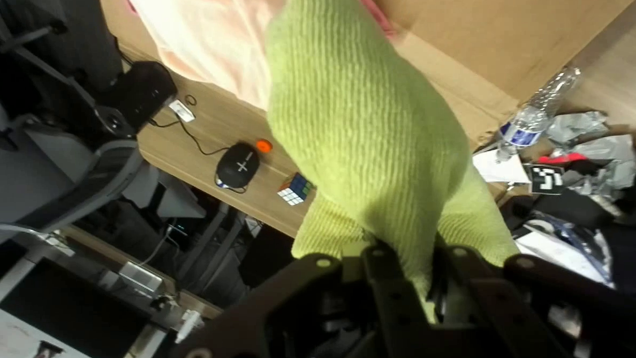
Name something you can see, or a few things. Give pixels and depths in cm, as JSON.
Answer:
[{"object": "yellow-green cloth", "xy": [356, 126], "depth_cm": 12.9}]

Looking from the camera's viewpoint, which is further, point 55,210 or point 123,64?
point 55,210

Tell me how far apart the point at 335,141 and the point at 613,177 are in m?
0.707

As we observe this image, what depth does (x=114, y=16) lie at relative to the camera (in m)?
0.883

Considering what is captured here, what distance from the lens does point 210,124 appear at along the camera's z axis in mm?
1048

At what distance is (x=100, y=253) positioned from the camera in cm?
260.4

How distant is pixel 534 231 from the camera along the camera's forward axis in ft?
2.602

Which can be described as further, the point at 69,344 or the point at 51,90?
the point at 51,90

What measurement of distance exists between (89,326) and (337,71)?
10.210 feet

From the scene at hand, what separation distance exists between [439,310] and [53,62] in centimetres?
303.6

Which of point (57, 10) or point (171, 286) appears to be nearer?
point (57, 10)

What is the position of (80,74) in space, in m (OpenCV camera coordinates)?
(-1.473, -0.647, 2.480)

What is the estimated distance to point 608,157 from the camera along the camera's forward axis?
2.069ft

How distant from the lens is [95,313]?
2684mm

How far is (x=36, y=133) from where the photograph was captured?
215.4cm

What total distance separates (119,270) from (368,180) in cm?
274.0

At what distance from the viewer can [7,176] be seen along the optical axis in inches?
86.21

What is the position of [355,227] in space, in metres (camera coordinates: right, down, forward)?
(0.014, 0.018, 0.145)
